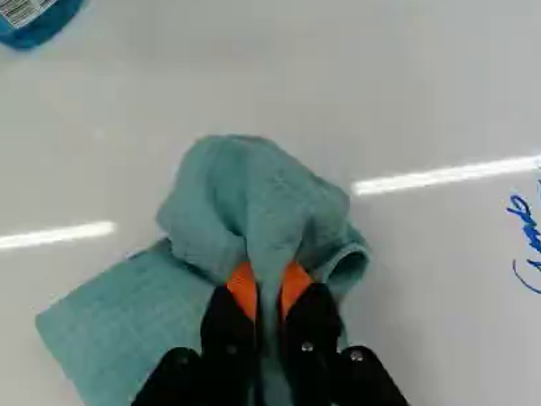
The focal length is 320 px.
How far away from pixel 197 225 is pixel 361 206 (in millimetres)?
123

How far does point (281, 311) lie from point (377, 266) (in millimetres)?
109

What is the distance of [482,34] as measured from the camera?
287 mm

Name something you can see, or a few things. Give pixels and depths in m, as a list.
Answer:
- green towel (250,200): 0.152 m

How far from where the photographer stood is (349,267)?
0.531 ft

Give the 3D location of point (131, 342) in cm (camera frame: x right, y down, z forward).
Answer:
(-7.5, 7.6, 16.7)

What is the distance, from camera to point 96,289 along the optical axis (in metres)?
0.187

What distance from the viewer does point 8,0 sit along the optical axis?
0.270 metres

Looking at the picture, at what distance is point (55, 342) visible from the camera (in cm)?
17.5

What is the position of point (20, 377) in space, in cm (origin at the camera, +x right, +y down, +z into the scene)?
(-16.1, 11.2, 19.4)

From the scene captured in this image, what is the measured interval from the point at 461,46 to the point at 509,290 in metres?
0.209

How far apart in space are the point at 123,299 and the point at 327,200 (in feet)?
0.425

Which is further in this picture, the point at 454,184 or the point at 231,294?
the point at 454,184

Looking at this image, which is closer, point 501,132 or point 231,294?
point 231,294

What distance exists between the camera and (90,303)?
183mm

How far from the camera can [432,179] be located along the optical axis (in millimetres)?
236

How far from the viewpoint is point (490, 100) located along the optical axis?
0.854 feet

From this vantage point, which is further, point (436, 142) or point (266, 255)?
point (436, 142)
